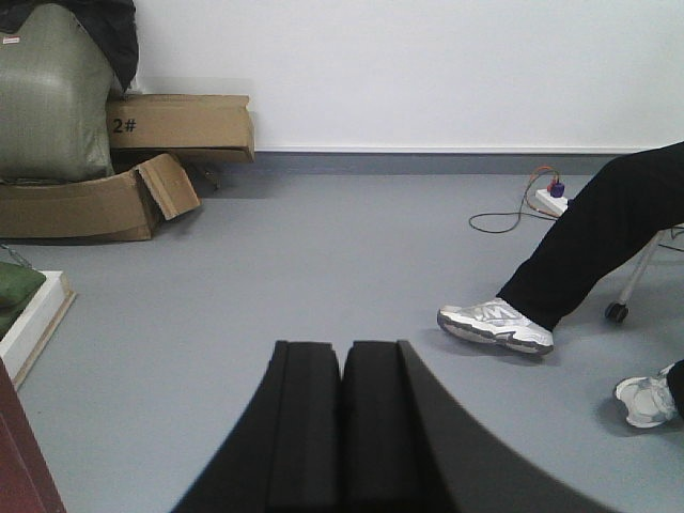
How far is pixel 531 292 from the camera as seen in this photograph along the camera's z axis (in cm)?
142.3

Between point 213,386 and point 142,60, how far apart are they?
1399 millimetres

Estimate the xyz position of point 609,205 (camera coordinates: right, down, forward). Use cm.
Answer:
(66.3, -8.1, 131.5)

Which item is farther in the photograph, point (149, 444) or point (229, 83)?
point (229, 83)

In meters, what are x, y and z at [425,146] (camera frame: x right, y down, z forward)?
(0.370, -0.403, 2.318)

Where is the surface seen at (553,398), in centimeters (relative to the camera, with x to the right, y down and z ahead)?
(51.7, 39.0, 129.9)

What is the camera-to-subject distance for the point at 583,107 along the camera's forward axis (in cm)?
221.9

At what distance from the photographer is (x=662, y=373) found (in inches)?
50.15

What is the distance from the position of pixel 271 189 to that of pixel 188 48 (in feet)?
2.075

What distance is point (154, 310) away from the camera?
5.076 feet

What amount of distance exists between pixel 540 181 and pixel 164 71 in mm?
1642

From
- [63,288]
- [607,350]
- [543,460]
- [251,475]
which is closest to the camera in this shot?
[251,475]

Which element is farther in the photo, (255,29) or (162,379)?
(255,29)

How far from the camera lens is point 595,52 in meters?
2.087

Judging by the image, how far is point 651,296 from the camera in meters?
1.662

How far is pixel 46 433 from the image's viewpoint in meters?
1.178

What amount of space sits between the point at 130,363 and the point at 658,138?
2.259 m

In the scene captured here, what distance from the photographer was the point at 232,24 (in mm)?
2015

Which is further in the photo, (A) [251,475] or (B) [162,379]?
(B) [162,379]

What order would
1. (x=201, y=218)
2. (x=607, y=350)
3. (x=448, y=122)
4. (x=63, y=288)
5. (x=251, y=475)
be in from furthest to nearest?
(x=448, y=122) > (x=201, y=218) > (x=63, y=288) > (x=607, y=350) > (x=251, y=475)

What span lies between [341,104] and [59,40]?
3.385ft

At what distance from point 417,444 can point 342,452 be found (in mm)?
13

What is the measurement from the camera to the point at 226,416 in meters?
1.228
